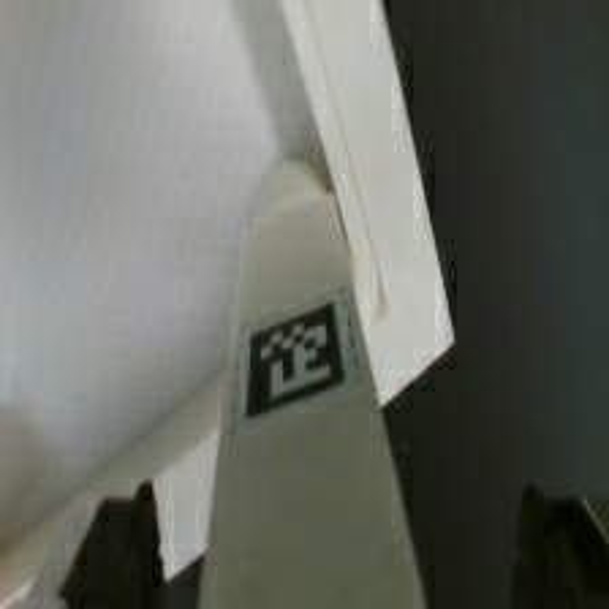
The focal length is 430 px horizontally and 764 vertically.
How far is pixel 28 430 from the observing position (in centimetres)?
18.2

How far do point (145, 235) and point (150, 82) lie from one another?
33 mm

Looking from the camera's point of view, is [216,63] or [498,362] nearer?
[216,63]

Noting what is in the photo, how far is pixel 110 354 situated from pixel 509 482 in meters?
0.194

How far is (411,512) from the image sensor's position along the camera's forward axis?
219 millimetres

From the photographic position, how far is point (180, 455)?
6.55 inches

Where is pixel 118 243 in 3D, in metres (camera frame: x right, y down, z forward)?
(-0.074, -0.012, 0.168)

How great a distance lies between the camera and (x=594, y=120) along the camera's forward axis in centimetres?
18.1

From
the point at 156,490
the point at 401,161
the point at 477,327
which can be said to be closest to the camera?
the point at 401,161

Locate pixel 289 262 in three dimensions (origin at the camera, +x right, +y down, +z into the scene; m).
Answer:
(-0.005, -0.006, 0.118)

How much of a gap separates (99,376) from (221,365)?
50 mm

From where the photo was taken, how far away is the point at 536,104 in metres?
0.176

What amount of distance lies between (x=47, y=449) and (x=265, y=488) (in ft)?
0.507

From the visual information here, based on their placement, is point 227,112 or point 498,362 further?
point 498,362

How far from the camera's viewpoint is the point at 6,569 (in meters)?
0.186

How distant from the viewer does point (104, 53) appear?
0.151 m

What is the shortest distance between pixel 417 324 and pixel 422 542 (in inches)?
3.66

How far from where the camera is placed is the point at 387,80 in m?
0.139

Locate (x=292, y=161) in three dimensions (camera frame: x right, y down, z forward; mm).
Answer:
(-6, -30, 163)

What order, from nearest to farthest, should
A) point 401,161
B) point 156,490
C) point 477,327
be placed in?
point 401,161
point 156,490
point 477,327

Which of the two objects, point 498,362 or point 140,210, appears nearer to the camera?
point 140,210

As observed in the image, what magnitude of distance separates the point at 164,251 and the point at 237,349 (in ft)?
0.271

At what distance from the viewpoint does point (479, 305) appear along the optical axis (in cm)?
19.5
